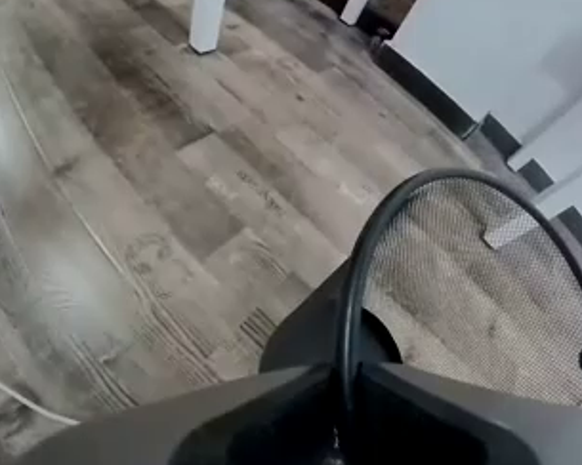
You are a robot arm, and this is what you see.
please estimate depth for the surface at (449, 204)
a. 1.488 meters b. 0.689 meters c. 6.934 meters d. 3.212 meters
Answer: b. 0.689 meters
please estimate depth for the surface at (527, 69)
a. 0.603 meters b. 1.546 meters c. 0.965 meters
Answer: a. 0.603 meters
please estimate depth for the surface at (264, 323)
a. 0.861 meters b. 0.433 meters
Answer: b. 0.433 meters
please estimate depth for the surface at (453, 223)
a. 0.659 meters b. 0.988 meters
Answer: a. 0.659 meters
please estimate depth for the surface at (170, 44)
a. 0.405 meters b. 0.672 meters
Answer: b. 0.672 meters
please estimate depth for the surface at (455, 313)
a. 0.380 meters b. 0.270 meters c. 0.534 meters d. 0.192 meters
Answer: c. 0.534 meters
